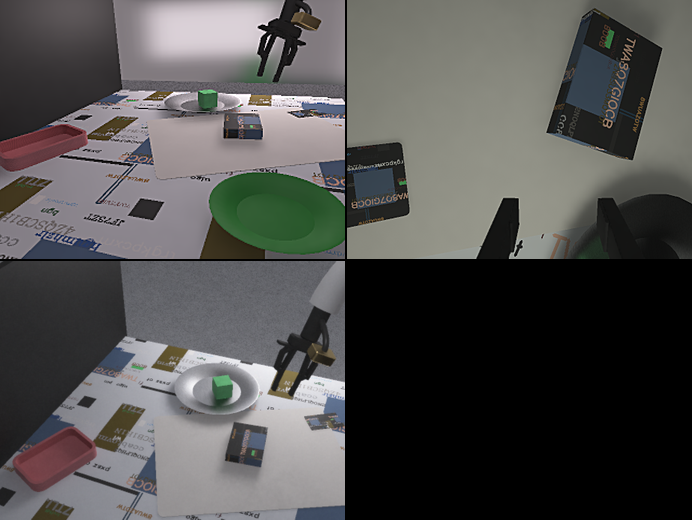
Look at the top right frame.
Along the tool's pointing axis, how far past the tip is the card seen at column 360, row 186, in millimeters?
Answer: 51 millimeters
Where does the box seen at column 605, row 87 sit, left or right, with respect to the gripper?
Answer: Right
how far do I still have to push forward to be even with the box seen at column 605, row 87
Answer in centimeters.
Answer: 11.8 centimeters
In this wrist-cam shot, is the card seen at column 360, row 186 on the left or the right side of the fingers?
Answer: Left
